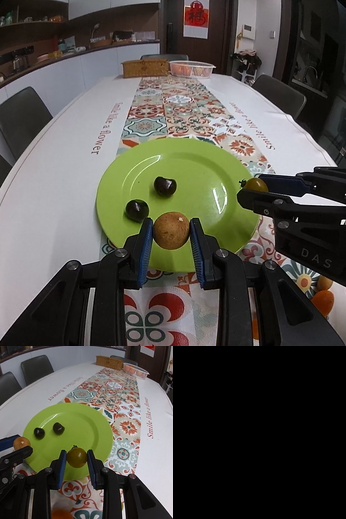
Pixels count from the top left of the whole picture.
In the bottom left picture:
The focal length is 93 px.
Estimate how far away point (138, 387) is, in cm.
42.9
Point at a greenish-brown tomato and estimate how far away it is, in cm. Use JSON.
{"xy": [76, 457], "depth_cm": 11.0}
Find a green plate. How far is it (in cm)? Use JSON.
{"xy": [90, 420], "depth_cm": 24.4}
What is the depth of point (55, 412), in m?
0.263
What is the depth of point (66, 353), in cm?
116.1
